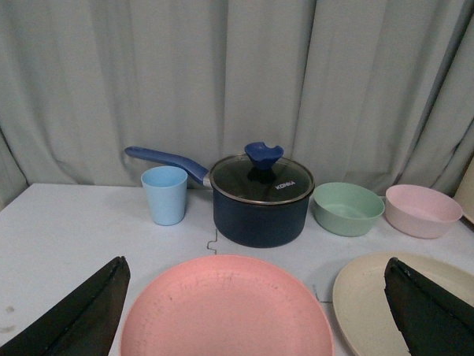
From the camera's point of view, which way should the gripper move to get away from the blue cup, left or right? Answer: Right.
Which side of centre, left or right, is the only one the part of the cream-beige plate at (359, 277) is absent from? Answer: Left.
